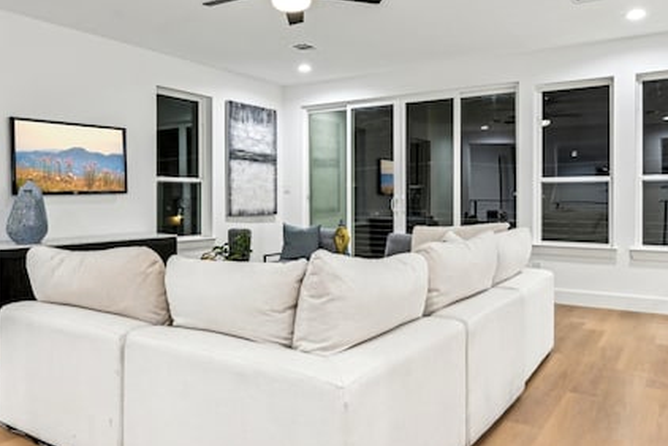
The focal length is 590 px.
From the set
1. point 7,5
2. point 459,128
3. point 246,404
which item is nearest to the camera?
point 246,404

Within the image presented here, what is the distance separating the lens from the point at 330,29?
5.13 metres

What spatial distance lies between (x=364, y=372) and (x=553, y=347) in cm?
288

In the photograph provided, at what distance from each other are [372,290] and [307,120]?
230 inches

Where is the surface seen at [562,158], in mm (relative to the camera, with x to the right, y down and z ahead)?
(2273, -648, 5966)

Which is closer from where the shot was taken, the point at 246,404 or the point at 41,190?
the point at 246,404

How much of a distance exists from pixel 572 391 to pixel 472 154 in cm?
365

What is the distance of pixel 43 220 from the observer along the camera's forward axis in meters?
4.45

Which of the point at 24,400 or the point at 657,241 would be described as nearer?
the point at 24,400

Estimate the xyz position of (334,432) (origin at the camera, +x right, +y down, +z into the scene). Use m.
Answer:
(0.00, 0.56, 1.59)

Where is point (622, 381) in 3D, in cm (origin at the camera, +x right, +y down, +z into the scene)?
(163, 90, 347)

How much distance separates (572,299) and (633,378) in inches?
94.3

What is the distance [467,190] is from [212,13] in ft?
11.2

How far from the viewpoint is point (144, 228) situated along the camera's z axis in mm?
5812

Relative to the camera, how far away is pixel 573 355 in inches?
158

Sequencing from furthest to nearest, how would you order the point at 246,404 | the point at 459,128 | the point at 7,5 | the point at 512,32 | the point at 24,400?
the point at 459,128
the point at 512,32
the point at 7,5
the point at 24,400
the point at 246,404

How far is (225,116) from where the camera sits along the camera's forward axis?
22.0ft

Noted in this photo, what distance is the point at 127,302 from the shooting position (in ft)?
7.33

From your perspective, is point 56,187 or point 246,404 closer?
point 246,404

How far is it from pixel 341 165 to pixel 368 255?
3.88 feet

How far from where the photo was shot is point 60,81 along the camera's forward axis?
16.3 ft

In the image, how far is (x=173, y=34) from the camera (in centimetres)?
519

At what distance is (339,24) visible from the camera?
16.4ft
